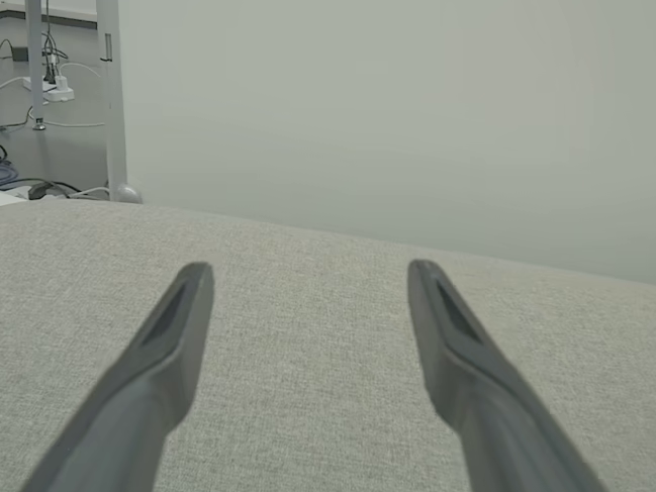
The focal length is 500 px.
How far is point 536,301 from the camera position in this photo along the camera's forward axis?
15.75 inches

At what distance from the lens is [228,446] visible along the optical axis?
0.790 feet

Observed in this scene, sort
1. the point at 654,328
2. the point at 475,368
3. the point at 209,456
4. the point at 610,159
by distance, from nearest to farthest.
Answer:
the point at 475,368 → the point at 209,456 → the point at 654,328 → the point at 610,159

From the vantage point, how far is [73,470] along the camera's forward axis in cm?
5.9

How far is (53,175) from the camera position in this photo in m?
1.263

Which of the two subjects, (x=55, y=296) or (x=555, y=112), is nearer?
(x=55, y=296)

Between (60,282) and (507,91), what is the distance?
520mm

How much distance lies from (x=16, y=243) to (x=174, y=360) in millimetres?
367

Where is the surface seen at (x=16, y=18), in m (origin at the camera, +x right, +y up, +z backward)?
(-1.592, 1.169, -2.370)

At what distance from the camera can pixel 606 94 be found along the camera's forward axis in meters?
0.587

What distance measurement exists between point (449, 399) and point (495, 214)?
63.0 centimetres

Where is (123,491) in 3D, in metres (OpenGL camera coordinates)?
(-0.026, -0.032, -0.061)

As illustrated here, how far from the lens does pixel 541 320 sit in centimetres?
37.5

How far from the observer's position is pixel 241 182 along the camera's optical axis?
27.17 inches

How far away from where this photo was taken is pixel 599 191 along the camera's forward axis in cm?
64.9

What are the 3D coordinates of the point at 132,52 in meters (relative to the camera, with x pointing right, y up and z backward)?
(-0.249, 0.249, -0.609)

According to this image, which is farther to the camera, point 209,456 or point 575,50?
point 575,50

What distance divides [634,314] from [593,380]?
4.67 inches

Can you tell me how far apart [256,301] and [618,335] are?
0.265 metres

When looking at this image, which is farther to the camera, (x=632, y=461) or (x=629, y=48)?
(x=629, y=48)

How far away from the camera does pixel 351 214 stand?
2.287 ft

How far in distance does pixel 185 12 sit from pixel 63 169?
0.907m

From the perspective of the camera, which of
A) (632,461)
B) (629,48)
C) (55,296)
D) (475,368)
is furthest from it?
(629,48)
